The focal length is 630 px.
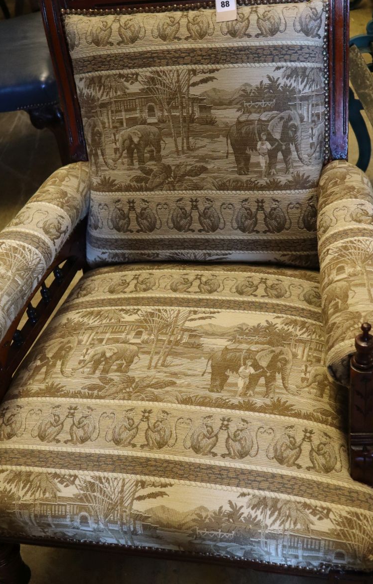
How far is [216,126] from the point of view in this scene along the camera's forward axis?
4.05 feet

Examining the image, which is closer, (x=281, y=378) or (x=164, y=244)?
(x=281, y=378)

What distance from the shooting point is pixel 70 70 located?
132 cm

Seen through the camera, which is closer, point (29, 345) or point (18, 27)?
point (29, 345)

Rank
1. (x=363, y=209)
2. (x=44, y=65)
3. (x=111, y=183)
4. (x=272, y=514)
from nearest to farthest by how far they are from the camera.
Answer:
(x=272, y=514) → (x=363, y=209) → (x=111, y=183) → (x=44, y=65)

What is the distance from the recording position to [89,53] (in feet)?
4.10

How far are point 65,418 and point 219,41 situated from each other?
0.74m

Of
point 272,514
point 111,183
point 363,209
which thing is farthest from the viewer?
point 111,183

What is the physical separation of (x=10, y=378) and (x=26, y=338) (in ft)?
0.28

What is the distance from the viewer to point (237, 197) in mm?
1277

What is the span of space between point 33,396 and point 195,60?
2.28 ft

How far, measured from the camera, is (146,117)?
4.14 ft

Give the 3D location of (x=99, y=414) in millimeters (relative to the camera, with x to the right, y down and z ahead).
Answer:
(-146, 206, 1058)

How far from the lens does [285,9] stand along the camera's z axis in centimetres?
115

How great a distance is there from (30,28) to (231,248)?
1.40 meters

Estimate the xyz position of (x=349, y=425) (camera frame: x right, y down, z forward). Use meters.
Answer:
(0.24, 0.20, 0.93)

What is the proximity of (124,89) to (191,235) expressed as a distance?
33 centimetres

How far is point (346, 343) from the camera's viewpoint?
87 centimetres

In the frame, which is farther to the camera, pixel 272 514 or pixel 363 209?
pixel 363 209

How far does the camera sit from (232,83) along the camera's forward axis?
1.20 meters

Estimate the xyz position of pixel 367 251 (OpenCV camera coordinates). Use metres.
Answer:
(0.29, -0.07, 1.03)

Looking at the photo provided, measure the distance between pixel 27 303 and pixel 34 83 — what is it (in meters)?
1.08

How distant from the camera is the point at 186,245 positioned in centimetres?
135
